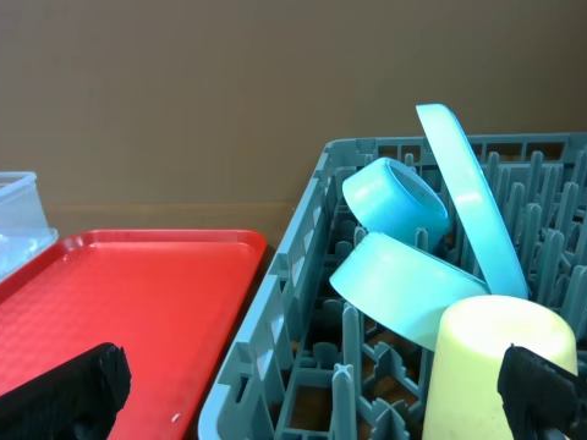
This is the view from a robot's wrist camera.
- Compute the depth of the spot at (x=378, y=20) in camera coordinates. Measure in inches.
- It's 19.7 inches away.
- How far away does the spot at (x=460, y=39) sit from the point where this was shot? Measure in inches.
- The depth is 19.4 inches.
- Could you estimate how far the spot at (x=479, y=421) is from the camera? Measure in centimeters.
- Looks like 16.4 centimeters.
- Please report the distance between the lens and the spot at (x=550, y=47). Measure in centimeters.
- 47.7 centimeters, roughly.
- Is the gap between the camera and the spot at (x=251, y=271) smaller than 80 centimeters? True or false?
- true
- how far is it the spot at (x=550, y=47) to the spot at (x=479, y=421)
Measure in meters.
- Around 0.499 meters.
